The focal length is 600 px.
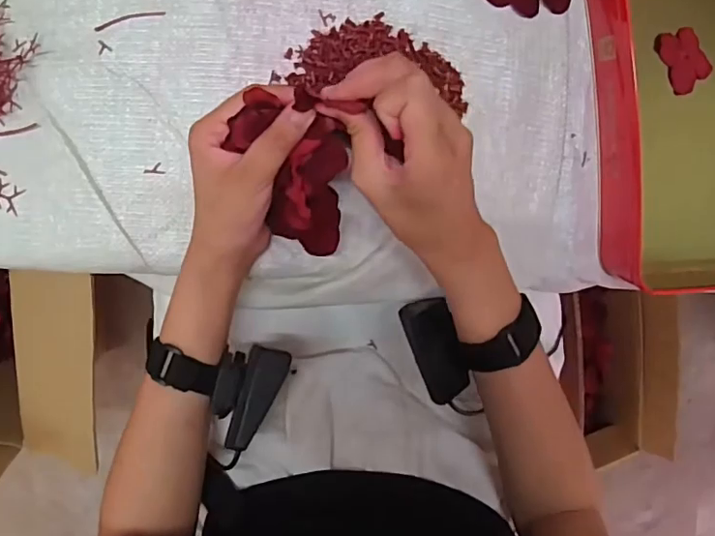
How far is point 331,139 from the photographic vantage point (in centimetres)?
33.6

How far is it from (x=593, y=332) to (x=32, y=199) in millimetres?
803

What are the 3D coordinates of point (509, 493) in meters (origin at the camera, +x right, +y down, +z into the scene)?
(0.114, 0.158, 0.399)

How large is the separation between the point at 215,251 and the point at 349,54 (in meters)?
0.157

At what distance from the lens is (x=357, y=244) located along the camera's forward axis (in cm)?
41.8

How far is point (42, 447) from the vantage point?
0.630 m

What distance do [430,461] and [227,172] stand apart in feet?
0.855

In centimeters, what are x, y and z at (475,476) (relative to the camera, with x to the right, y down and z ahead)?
(9.7, 16.0, 44.3)

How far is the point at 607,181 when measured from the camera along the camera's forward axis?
41.6 cm

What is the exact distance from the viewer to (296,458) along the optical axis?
41.7 cm

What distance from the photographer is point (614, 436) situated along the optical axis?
35.03 inches

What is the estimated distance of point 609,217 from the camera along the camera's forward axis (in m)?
0.419

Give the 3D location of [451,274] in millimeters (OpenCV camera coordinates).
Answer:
(57, 4, 360)

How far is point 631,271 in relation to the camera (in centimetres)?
39.4

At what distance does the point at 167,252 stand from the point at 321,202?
0.405ft

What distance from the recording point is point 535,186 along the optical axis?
0.421 metres

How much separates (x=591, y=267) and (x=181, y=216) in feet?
1.022
